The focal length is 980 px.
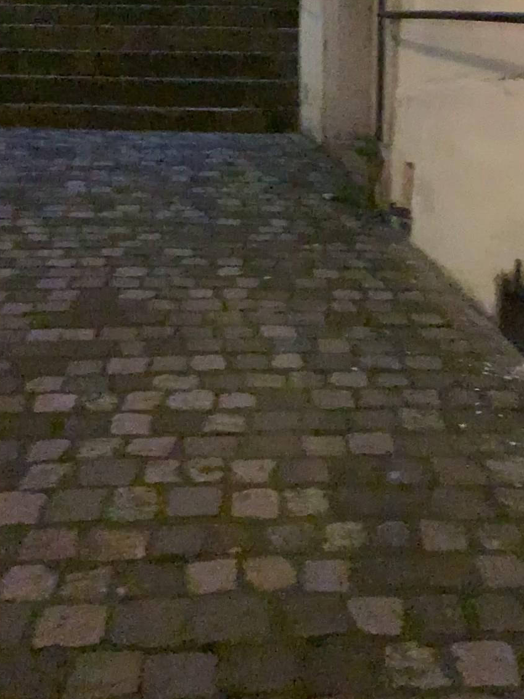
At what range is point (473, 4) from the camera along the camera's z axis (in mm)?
2865

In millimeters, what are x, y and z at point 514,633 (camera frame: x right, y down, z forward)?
(354, 395, 1411)

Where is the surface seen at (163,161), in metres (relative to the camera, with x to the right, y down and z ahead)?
(-0.48, -0.90, 4.69)

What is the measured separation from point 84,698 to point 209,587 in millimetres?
280

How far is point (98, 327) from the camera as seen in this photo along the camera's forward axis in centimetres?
253

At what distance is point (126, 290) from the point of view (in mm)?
2824

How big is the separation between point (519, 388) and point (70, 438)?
3.26 ft

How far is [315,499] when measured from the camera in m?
1.76

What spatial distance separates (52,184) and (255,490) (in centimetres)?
270

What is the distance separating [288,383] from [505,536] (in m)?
0.70

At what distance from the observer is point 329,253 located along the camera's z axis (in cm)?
324

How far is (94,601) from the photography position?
1480mm

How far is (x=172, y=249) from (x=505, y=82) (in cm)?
125

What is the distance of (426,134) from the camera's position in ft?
10.7

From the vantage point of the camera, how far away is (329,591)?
1.51m

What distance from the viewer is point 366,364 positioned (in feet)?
7.63

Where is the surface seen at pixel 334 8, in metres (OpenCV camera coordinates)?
(0.36, -1.71, 4.80)
